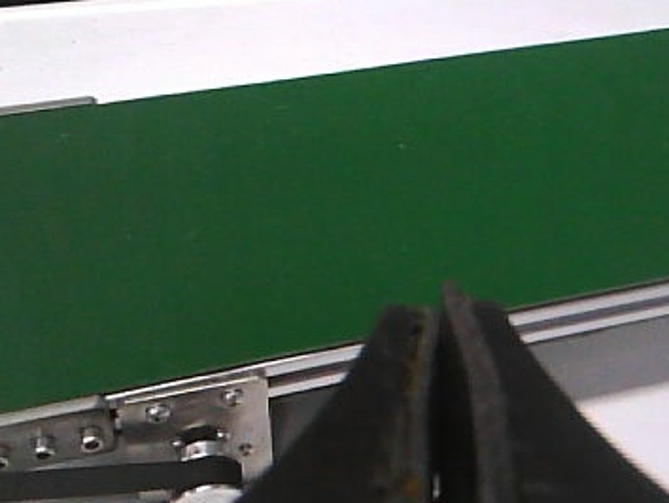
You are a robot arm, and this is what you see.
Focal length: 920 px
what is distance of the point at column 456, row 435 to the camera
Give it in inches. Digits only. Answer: 4.2
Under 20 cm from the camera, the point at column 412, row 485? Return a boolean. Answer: true
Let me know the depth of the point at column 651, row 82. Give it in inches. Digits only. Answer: 16.4
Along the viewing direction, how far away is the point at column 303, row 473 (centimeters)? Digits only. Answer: 8.1
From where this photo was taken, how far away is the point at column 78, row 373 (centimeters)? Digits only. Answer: 32.6
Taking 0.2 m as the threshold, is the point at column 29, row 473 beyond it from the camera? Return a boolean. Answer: true
